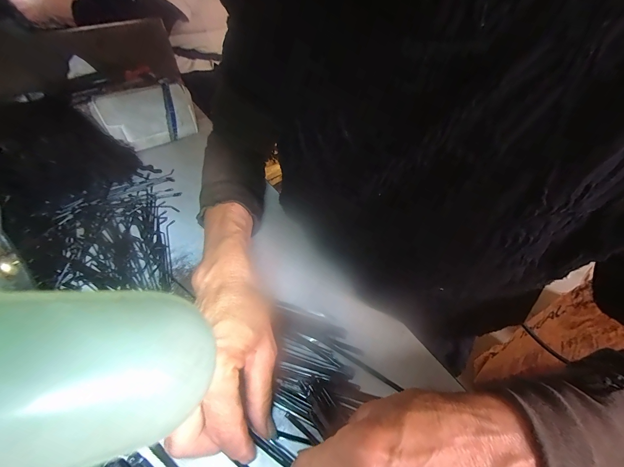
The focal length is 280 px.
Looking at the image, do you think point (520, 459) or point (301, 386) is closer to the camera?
point (520, 459)

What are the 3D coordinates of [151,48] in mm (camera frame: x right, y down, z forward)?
(-271, -313, 486)

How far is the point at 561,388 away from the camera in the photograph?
17.1 cm

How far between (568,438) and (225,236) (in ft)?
0.863

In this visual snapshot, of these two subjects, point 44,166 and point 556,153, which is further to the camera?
point 44,166

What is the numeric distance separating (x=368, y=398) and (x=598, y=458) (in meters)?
0.132

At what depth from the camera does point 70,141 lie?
1.158 ft

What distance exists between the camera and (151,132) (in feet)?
1.373

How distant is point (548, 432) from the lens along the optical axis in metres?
0.155

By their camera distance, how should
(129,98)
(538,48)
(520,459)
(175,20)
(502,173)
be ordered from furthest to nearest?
1. (175,20)
2. (129,98)
3. (520,459)
4. (502,173)
5. (538,48)

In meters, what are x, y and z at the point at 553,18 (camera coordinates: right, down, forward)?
(0.088, -0.078, 0.099)

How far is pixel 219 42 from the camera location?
89.8 cm

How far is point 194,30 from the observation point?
81.6cm

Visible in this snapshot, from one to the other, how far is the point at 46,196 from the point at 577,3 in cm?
46.2

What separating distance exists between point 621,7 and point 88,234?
0.420 metres

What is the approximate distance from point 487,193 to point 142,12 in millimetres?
865

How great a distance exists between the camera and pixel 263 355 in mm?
205

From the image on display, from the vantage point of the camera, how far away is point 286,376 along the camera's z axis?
0.752ft

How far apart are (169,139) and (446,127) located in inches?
16.82

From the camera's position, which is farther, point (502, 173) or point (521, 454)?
point (521, 454)

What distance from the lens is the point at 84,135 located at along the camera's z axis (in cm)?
36.5

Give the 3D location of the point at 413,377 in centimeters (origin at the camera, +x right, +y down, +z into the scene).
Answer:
(8.9, 12.7, 24.4)

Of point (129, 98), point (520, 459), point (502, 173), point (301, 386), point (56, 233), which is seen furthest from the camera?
point (129, 98)
